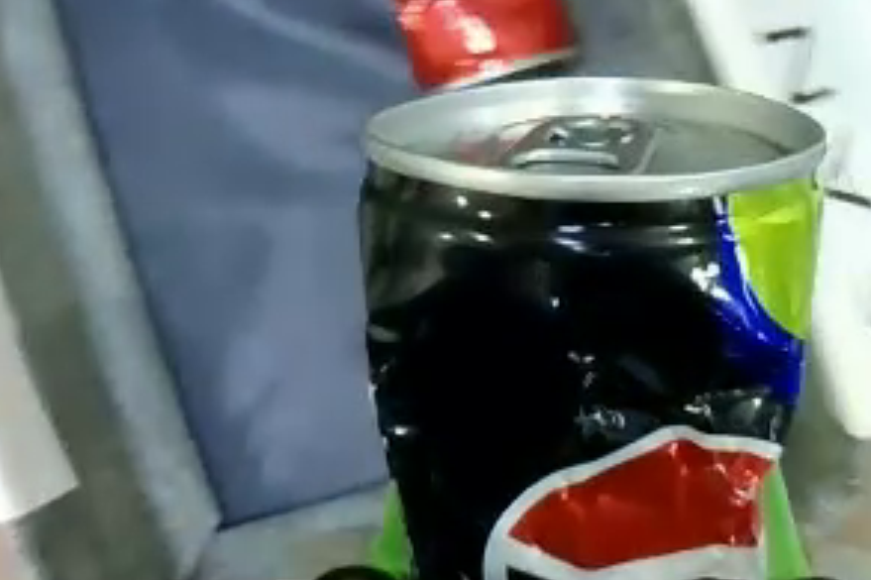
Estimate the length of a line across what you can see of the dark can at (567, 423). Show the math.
True span ≈ 4.2 cm
Edges: (380, 414), (781, 435)
Apparent span = √((781 - 380)² + (435 - 414)²) = 402 px
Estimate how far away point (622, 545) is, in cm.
10.4
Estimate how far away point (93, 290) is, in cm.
34.2
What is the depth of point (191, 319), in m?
0.354
